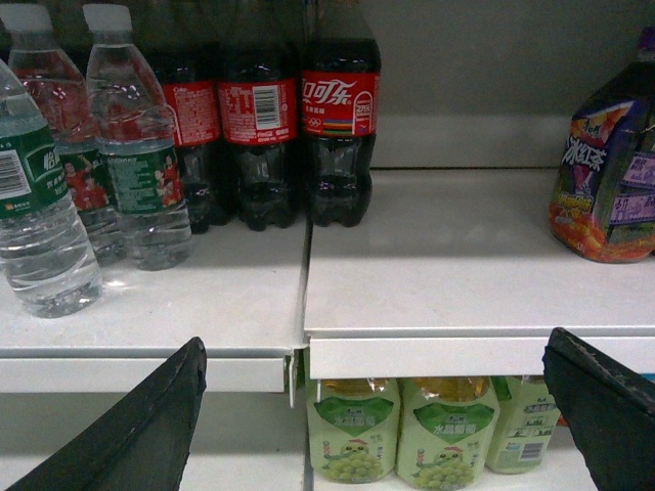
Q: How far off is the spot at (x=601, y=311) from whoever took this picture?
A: The camera is 0.333 m from the spot at (x=601, y=311).
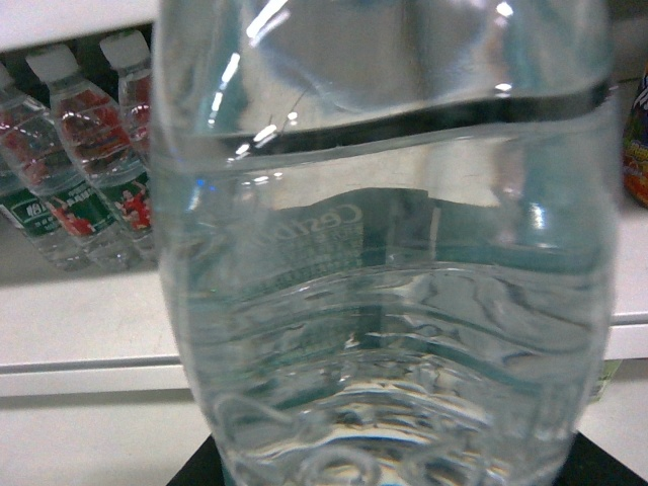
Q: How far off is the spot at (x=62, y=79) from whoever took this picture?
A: The camera is 0.326 m from the spot at (x=62, y=79).
